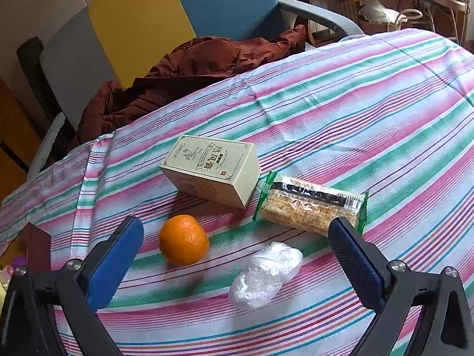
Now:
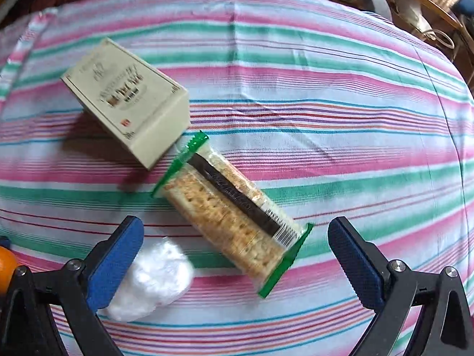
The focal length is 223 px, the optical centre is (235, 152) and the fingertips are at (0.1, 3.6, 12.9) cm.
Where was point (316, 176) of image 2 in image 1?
[357, 165]
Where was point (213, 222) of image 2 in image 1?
[301, 214]
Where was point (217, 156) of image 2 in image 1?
[288, 178]
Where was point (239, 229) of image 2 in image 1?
[320, 211]
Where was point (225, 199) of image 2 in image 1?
[304, 198]
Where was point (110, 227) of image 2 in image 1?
[228, 256]
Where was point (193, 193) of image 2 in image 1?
[282, 203]
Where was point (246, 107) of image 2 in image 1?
[292, 147]
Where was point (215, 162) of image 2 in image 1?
[288, 181]
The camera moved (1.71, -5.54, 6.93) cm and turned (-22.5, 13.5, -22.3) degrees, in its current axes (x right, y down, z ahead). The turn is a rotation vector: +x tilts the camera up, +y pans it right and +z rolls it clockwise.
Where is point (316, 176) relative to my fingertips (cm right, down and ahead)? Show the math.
Match in image 1: (357, 165)
Lens distortion: too large to triangulate
Depth by eye ≈ 17.6 cm
Right of the camera ≈ 6.8 cm
Down from the camera ≈ 1.9 cm
Offset = (right, down, depth) − fingertips = (6.8, 1.9, 17.6) − (0.1, 3.6, 12.9) = (6.7, -1.7, 4.7) cm
Would the fingertips close on that exact spot? no
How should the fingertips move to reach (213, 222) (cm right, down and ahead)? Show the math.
Match in image 1: (301, 214)
Lens distortion: small
Corrected for the turn = (301, 214) rotated by (22.5, -13.5, 22.3) degrees = (236, 135)
Shift in y = 135 − 222 = -87 px
Pixels from centre = 135 − 152 = -17 px
Depth = (focal length × move down − pixels from centre × move ahead) ÷ shift = (223 × (-5.54) − (-17) × 6.93) ÷ (-87) = (-1235.42 − (-117.81)) ÷ (-87) = -1117.61 ÷ (-87) = 12.8 cm
Right of the camera ≈ -1.3 cm
Down from the camera ≈ 4.2 cm
Offset = (right, down, depth) − fingertips = (-1.3, 4.2, 12.8) − (0.1, 3.6, 12.9) = (-1.4, 0.6, -0.1) cm
Would the fingertips close on that exact spot? yes
